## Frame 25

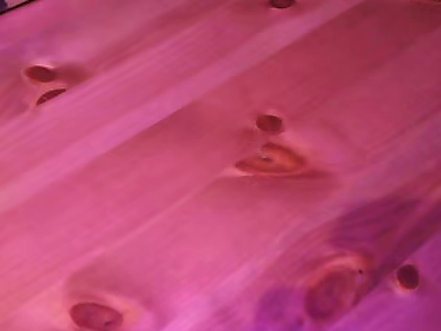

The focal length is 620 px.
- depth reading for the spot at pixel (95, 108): 13.1 inches
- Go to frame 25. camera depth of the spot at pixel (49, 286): 10.3 inches
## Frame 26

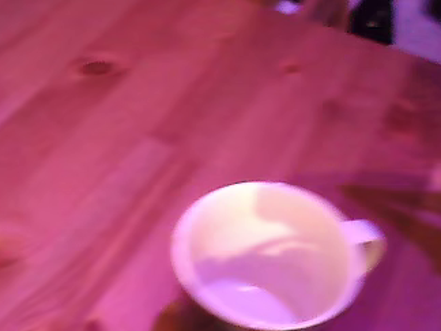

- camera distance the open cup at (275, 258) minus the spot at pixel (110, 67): -6.2 inches
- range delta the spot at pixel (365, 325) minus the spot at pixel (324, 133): -4.4 inches
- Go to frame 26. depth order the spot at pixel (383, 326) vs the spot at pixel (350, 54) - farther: the spot at pixel (350, 54)
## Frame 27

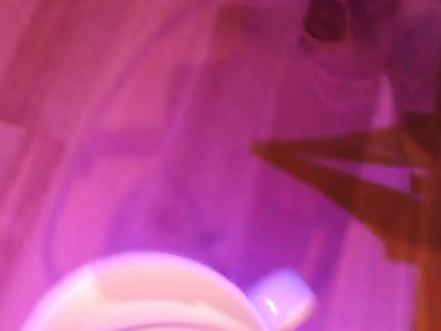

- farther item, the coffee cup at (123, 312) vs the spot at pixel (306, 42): the spot at pixel (306, 42)
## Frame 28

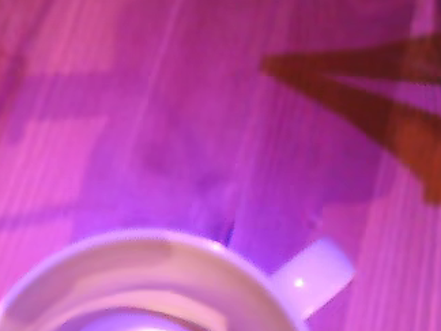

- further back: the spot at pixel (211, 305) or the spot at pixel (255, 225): the spot at pixel (255, 225)
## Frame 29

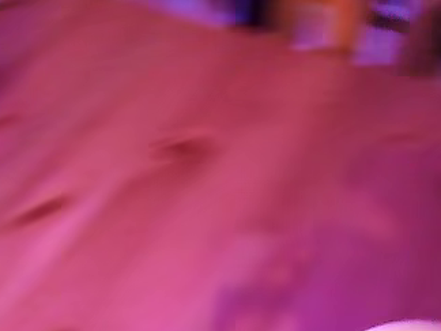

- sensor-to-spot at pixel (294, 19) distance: 25.0 inches
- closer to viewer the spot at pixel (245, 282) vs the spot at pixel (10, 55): the spot at pixel (245, 282)
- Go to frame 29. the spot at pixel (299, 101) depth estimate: 19.1 inches
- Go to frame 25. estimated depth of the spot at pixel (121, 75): 13.8 inches
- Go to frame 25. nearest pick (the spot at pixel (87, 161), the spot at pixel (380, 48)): the spot at pixel (87, 161)
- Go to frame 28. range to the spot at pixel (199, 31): 9.9 inches
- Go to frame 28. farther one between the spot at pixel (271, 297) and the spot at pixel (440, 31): the spot at pixel (440, 31)
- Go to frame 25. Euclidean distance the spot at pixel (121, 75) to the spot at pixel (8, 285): 5.6 inches
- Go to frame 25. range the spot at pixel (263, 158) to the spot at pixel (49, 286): 5.2 inches
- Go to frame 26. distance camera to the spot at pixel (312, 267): 12.3 inches
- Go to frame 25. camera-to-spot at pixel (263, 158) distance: 13.1 inches
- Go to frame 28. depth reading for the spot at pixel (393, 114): 9.9 inches
